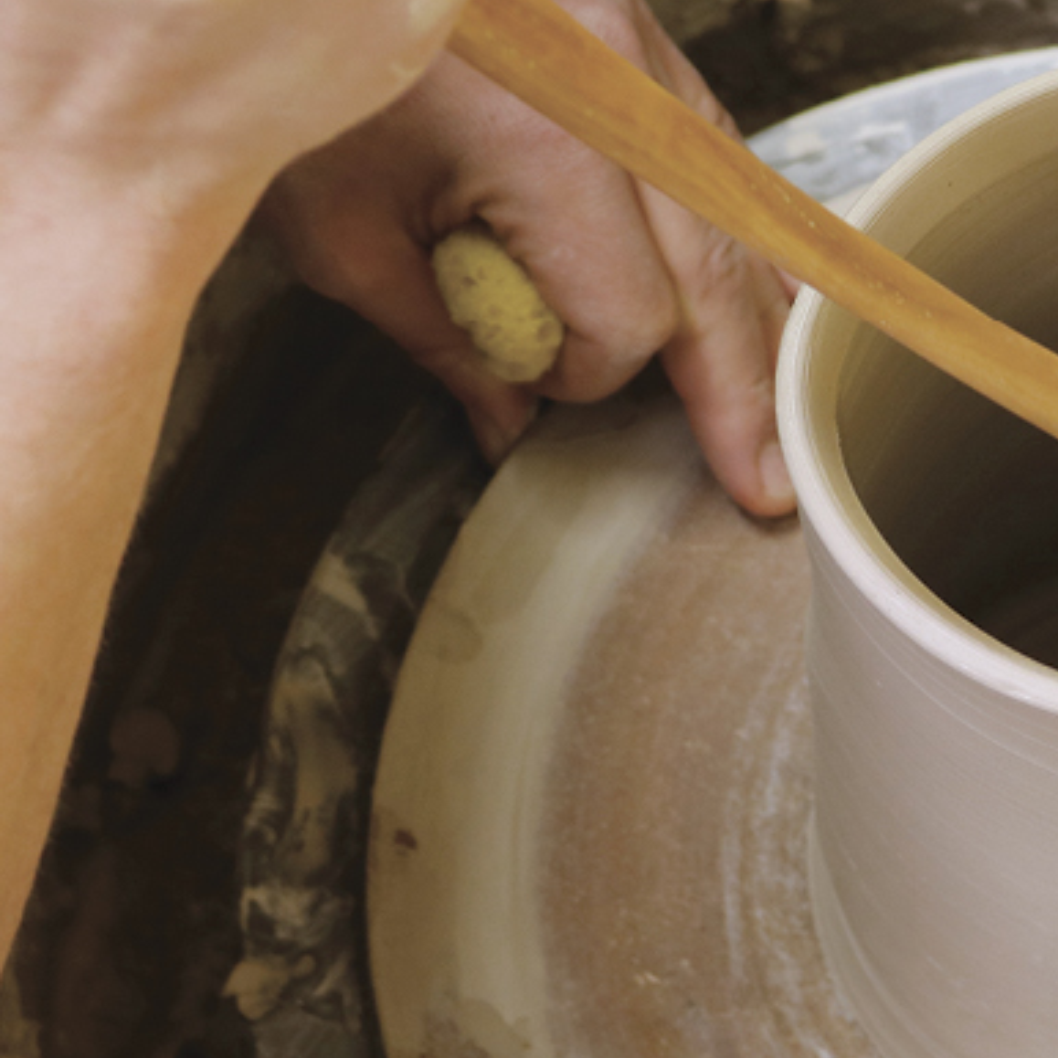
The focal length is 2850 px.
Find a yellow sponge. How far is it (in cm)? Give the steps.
Location: (497, 305)
Edge pixels: (450, 234), (544, 374)
Size in pixels = sqrt((544 - 450)**2 + (374 - 234)**2) = 169 px
Real size ~ 3.3 cm
Distance from the camera = focal length * real size / size in pixels = 2850 * 3.3 / 169 = 55.7 cm
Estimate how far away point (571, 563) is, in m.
0.58
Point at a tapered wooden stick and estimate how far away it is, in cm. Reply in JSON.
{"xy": [911, 294], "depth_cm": 43.0}
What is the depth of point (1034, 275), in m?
0.51
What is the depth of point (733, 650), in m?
0.57
